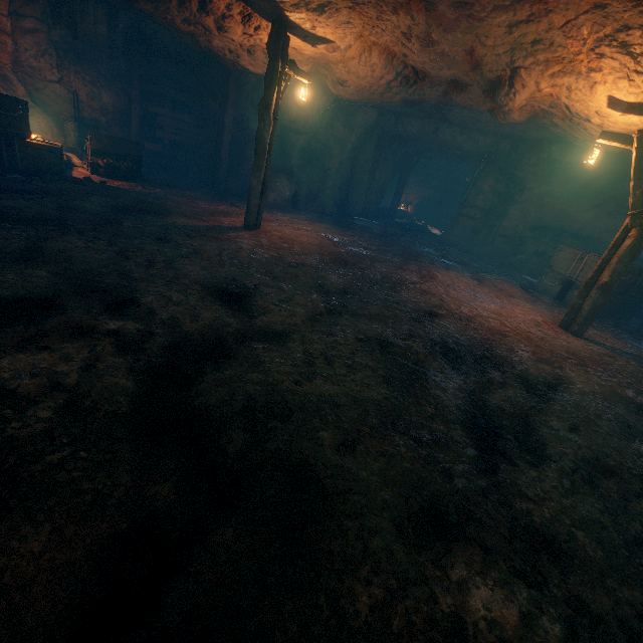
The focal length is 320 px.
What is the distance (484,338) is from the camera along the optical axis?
247 inches

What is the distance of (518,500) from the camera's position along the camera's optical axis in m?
2.81

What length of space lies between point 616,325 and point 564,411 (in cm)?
810

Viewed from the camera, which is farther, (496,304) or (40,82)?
(40,82)

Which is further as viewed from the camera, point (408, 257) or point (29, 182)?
point (408, 257)

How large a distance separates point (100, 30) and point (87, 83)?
1.78 meters

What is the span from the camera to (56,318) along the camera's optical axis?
3.32 metres

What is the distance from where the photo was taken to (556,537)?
2.58m

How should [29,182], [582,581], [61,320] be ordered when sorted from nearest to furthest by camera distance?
[582,581] → [61,320] → [29,182]

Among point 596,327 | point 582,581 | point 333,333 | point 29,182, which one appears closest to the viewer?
point 582,581

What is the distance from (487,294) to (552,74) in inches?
201

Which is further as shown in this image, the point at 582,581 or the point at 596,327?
the point at 596,327

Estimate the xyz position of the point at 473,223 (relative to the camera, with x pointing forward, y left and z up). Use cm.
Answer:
(1558, -738, 475)

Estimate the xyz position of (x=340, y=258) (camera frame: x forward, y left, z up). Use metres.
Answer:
(8.66, -0.50, 1.69)

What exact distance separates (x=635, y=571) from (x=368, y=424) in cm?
227

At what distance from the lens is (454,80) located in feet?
29.2

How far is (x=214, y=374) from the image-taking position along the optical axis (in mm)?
3266

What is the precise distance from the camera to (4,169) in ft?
27.6

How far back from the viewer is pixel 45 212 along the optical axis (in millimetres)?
6254

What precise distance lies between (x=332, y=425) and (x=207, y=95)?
13962mm

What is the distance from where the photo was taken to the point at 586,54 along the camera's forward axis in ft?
19.9

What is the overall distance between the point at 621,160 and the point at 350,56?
1029 centimetres

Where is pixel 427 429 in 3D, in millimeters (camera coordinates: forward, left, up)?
(3350, -1104, -1125)
